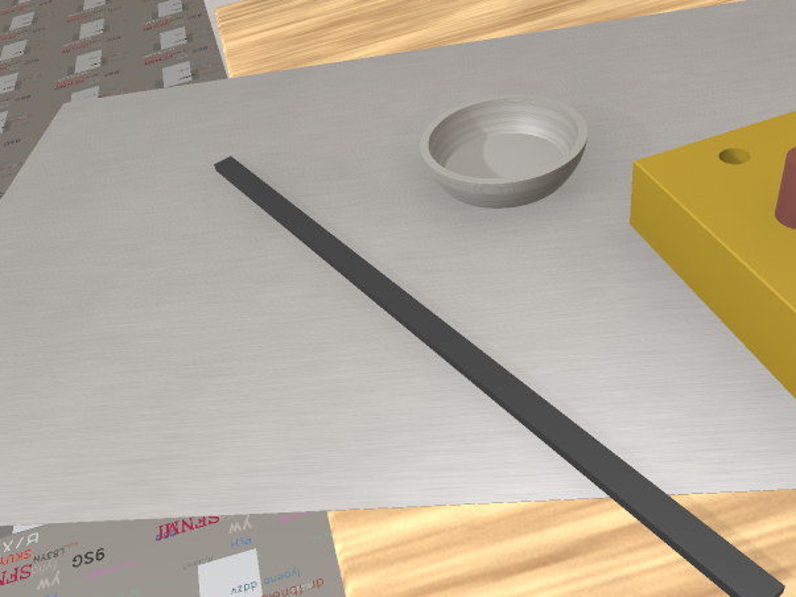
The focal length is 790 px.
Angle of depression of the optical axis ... 42°
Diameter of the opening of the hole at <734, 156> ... 9 mm
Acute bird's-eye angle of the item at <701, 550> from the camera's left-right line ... 53°
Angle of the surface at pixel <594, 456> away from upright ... 90°
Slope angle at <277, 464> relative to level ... 0°
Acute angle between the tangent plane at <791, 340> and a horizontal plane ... 90°
